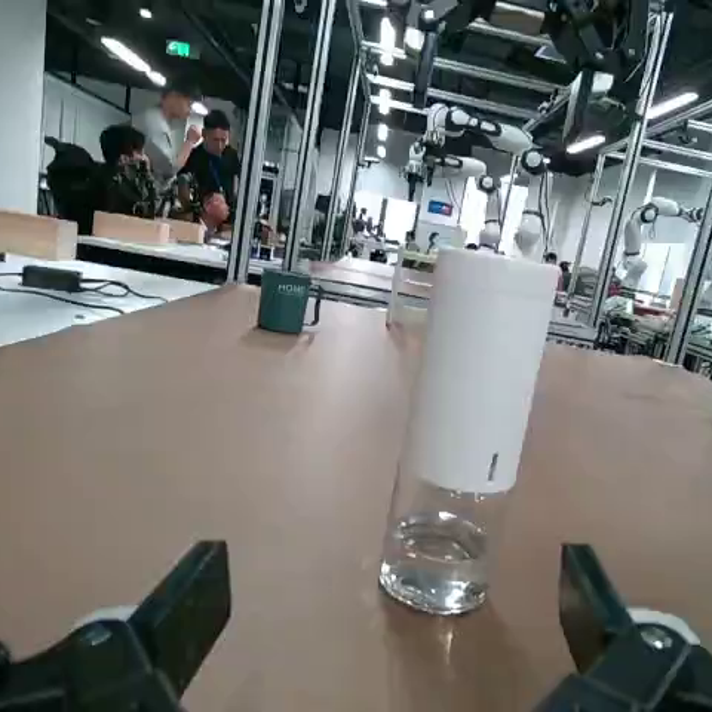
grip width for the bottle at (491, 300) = 56 millimetres.
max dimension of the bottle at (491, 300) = 177 millimetres.
